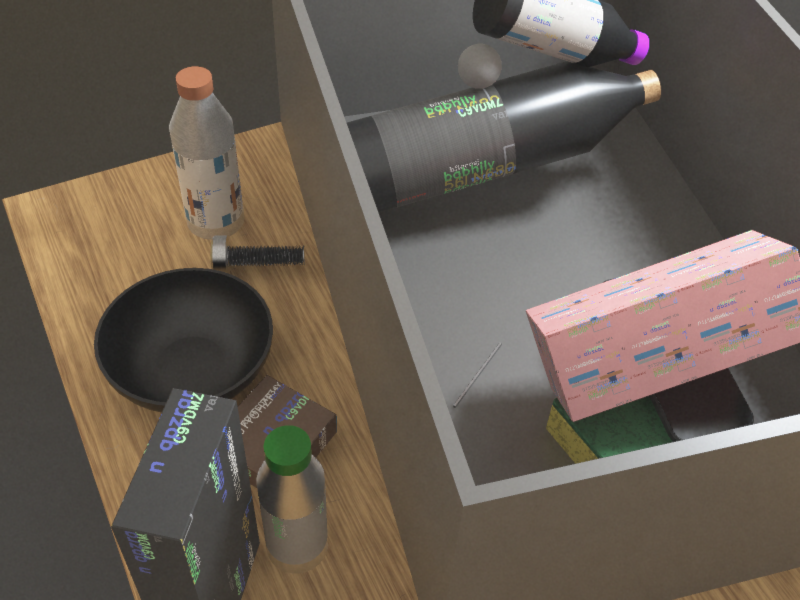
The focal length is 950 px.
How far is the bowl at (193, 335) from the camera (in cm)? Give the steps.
Actual size ≈ 14.5 cm
Opposite edges: (95, 355), (271, 320)
Size in the image = sqrt((271 - 95)^2 + (355 - 320)^2) = 179 px
Depth = focal length * actual size / size in the image = 950 * 14.5 / 179 = 77.0 cm
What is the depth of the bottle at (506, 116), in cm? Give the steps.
Actual size ≈ 8.4 cm
Opposite edges: (497, 81), (522, 170)
Size in the image = sqrt((522 - 497)^2 + (170 - 81)^2) = 92 px
Depth = focal length * actual size / size in the image = 950 * 8.4 / 92 = 86.7 cm
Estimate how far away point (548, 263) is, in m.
0.908
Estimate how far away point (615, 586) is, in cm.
64.5
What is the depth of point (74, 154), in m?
2.384
